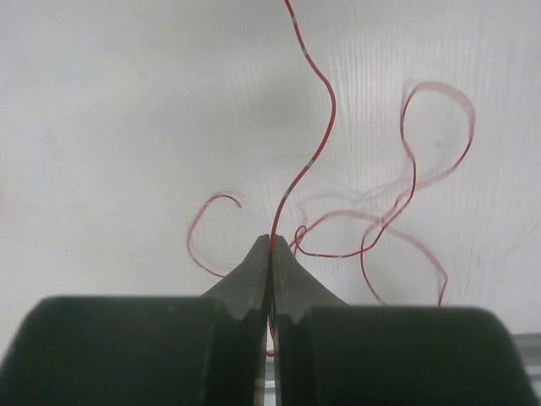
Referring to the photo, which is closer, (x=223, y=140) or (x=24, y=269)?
(x=223, y=140)

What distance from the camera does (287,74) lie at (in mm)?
213

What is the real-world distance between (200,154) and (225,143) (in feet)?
0.07

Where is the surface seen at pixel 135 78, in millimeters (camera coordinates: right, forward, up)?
(-91, 219, 86)

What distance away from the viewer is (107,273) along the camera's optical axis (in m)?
0.28

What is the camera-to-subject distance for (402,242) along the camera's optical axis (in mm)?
256

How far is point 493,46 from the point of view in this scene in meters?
0.20

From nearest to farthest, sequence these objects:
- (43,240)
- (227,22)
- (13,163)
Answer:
(227,22), (13,163), (43,240)

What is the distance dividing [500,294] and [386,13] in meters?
0.24

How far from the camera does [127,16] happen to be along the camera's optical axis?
204 mm

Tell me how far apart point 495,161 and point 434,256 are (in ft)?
0.27

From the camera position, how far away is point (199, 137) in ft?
0.76

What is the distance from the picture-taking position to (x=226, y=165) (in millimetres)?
239

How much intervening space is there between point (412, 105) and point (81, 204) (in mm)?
255

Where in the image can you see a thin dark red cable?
(334, 106)

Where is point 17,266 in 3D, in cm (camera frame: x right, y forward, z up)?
(-22.3, 28.7, -5.1)

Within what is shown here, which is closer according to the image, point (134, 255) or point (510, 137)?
point (510, 137)

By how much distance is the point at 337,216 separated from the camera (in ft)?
0.82
